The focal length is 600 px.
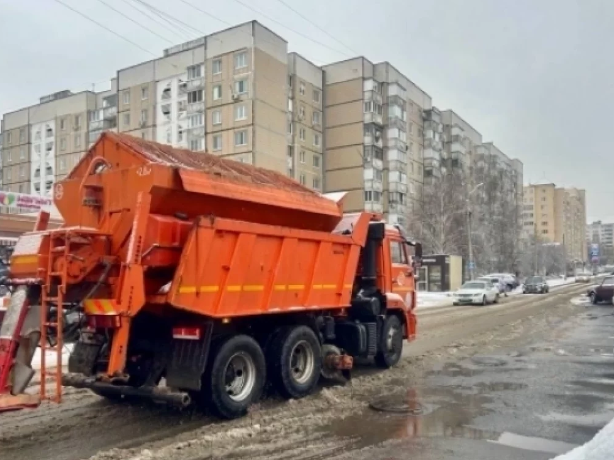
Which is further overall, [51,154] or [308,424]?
[51,154]

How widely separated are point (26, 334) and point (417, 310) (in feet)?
79.5

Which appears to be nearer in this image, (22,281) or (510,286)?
(22,281)

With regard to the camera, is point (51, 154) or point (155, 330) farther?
point (51, 154)

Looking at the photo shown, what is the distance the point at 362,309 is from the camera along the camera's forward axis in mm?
10720

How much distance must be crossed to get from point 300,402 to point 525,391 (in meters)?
3.59

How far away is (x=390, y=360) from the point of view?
11.4 m

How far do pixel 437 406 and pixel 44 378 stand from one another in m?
5.02

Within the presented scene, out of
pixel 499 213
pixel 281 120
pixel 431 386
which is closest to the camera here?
pixel 431 386

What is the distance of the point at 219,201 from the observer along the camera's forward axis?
761cm

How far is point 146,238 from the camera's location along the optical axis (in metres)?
6.73

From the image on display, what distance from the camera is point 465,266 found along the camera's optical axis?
59182 mm

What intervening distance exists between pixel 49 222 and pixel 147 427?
12.1 ft

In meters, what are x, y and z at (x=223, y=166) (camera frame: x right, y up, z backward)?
(-1.18, 0.90, -8.50)

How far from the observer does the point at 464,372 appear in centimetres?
1093

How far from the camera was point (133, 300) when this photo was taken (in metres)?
6.45

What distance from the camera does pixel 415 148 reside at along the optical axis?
7719 cm

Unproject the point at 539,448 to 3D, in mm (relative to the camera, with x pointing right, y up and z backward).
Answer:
(2417, -2274, -6331)

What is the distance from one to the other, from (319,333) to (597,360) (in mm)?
6628

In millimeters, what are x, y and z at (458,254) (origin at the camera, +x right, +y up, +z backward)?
(15161, -2414, -60685)

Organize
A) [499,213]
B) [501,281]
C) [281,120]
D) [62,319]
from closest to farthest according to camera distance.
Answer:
1. [62,319]
2. [501,281]
3. [281,120]
4. [499,213]

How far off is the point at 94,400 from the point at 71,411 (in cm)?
70

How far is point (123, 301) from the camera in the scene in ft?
21.0
